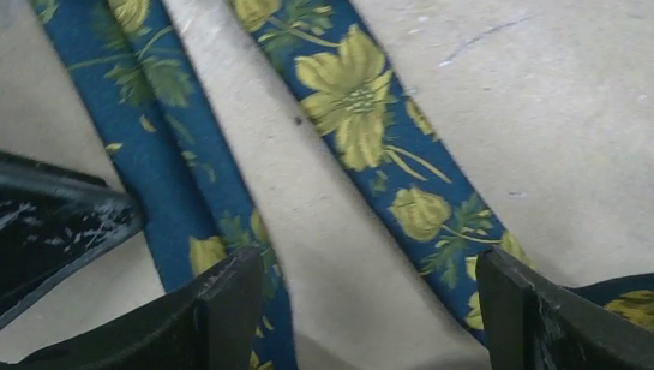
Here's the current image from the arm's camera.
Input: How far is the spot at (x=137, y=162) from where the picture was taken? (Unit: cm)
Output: 17.8 centimeters
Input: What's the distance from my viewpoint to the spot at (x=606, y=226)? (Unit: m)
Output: 0.191 meters
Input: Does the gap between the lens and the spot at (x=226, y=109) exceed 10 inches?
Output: no
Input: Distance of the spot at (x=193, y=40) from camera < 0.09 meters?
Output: no
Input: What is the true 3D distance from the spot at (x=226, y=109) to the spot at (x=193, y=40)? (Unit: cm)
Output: 2.5 centimeters
